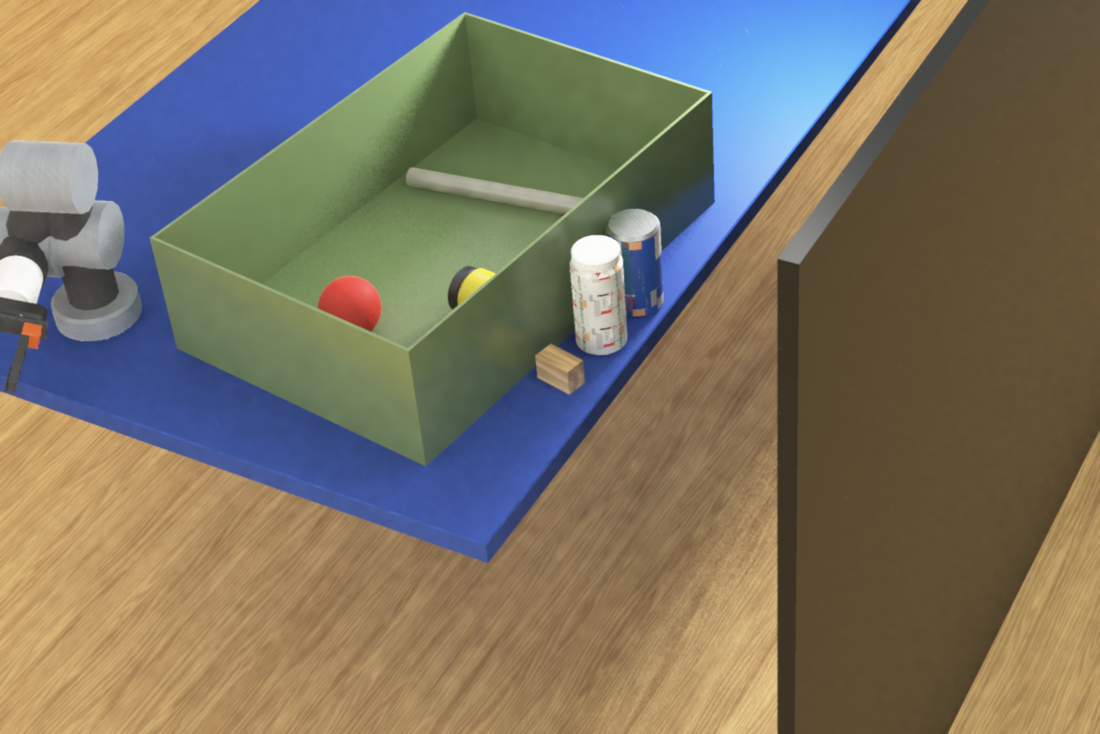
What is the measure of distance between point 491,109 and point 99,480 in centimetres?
104.0

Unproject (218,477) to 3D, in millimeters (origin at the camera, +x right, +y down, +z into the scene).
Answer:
(-554, 185, 3343)

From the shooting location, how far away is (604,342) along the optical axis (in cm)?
238.3

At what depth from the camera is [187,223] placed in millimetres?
2404

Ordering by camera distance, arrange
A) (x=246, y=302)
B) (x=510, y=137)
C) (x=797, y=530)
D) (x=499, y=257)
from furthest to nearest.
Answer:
(x=510, y=137), (x=499, y=257), (x=246, y=302), (x=797, y=530)

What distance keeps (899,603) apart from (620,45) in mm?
1008

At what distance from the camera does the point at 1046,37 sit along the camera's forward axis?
7.370 feet

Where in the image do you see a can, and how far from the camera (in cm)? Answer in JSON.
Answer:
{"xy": [638, 259], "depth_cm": 239.3}

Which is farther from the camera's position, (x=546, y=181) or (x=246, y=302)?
(x=546, y=181)

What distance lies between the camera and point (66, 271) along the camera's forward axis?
245.4cm

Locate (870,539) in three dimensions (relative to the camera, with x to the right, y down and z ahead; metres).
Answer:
(0.344, 0.185, 2.147)

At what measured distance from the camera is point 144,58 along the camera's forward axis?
4.412 meters

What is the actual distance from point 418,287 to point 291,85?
1.802ft

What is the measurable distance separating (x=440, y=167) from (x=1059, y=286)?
84.9cm

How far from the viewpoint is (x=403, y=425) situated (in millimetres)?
2256

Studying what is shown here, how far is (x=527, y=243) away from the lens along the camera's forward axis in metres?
2.583

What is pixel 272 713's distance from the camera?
9.642 feet

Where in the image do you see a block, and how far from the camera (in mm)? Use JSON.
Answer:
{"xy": [559, 369], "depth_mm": 2338}

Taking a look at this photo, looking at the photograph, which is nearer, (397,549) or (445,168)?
(445,168)
